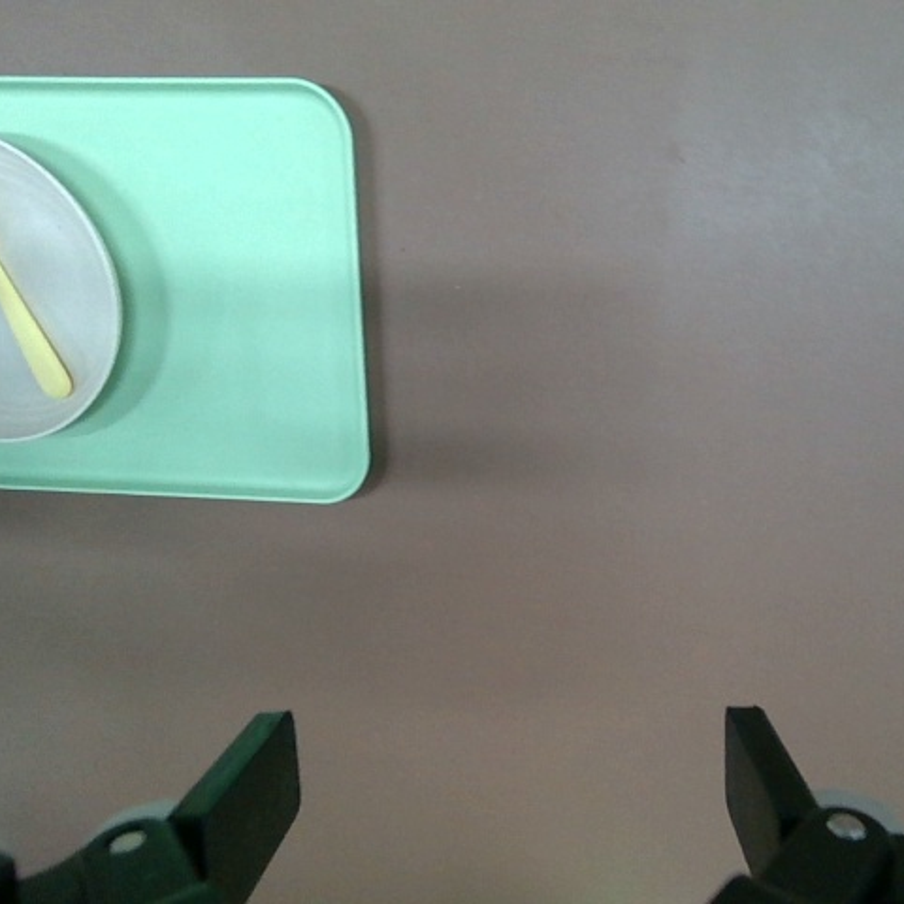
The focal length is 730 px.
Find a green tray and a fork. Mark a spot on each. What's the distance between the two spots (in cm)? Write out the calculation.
Green tray: pixel (213, 183), depth ≈ 45.0 cm
Fork: pixel (51, 375), depth ≈ 48.3 cm
Offset across the image ≈ 17.0 cm
Depth offset = 48.3 - 45.0 = 3.3 cm
Straight-line distance = √(offset across the image² + depth offset²) = √(17.0² + 3.3²) = 17.3 cm
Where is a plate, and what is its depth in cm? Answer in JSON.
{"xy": [48, 243], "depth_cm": 46.5}
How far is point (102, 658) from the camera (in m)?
0.562
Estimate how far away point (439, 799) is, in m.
0.574
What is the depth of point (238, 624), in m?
0.543
